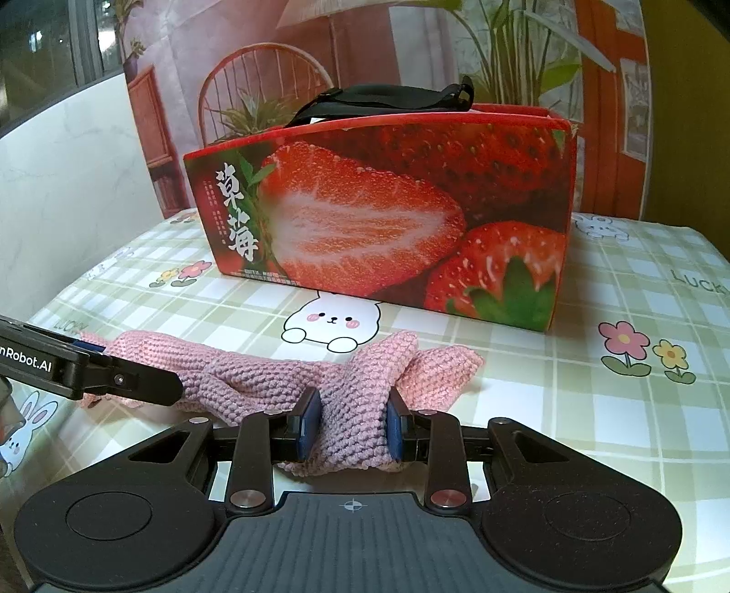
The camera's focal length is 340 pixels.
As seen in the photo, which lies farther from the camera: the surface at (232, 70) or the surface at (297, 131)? the surface at (232, 70)
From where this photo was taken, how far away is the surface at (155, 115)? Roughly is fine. around 0.74 metres
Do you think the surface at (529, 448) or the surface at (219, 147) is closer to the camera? the surface at (529, 448)
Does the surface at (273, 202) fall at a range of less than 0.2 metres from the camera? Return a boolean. false
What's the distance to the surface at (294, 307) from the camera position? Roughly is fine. around 0.27 metres
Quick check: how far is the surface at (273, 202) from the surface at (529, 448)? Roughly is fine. around 0.24 metres
